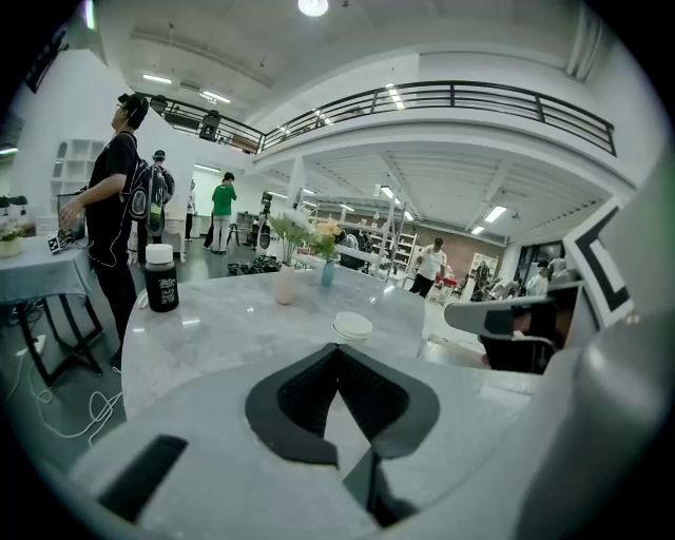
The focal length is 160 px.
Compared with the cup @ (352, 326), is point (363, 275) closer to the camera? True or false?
false
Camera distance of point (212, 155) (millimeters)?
3000
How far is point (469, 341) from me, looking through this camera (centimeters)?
213.6
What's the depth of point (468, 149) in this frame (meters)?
1.299
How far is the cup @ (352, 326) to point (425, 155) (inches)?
122.0
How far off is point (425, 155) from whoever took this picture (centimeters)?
218.0
